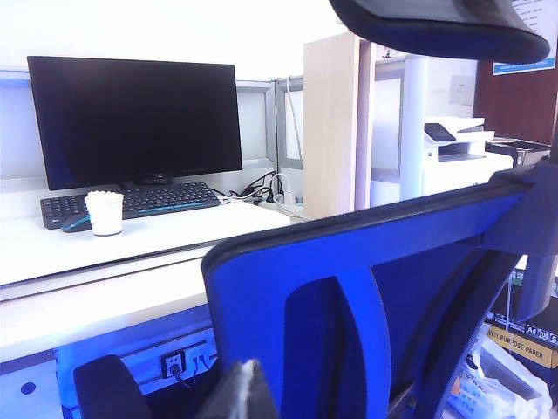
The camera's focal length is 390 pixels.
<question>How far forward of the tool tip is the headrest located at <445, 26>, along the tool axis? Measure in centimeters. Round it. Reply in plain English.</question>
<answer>Only counting the approach direction, the headrest located at <445, 26> is forward of the fingertip plane by 26 cm.</answer>
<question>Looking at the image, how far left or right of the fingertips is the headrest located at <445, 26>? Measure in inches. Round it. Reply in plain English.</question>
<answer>For the fingers to line up with the headrest located at <445, 26>, the hand should shift 5 in right.</answer>
